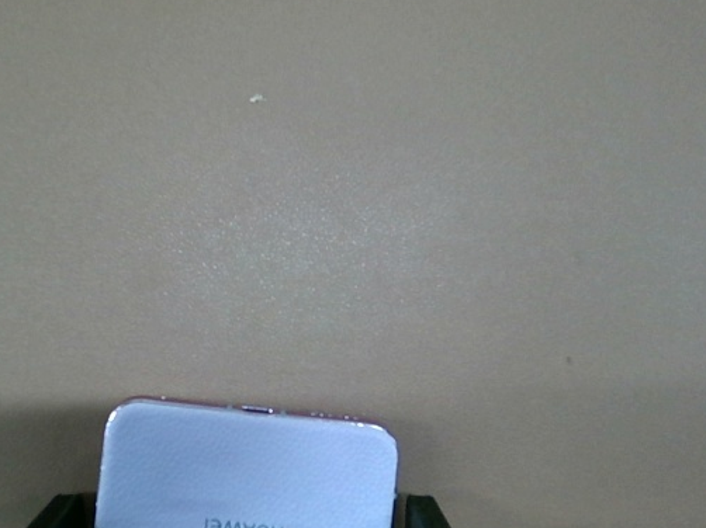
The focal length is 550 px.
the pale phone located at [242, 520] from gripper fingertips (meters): 0.035
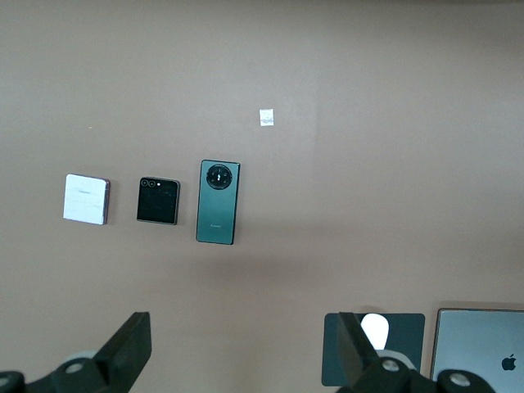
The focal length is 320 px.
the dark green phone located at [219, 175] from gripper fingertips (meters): 0.438
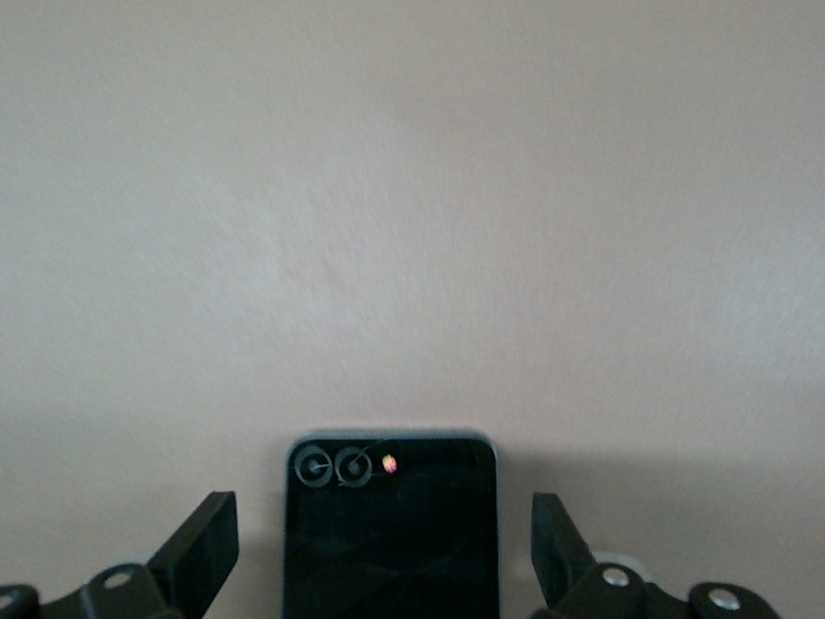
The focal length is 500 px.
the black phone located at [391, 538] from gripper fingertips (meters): 0.013
